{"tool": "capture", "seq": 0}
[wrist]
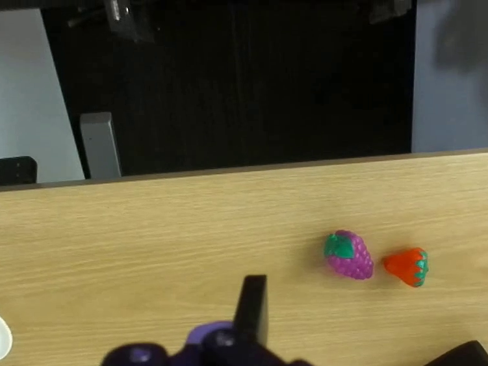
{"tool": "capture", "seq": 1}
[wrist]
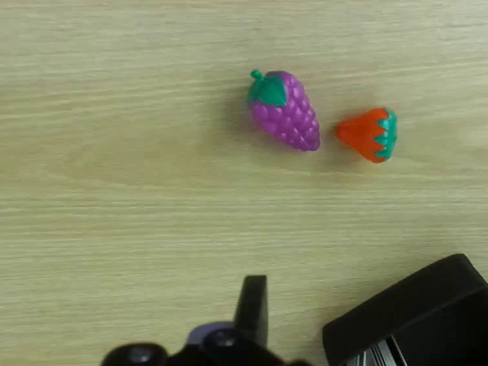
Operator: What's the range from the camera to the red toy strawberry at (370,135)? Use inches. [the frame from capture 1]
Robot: I'd say 15.2 in.
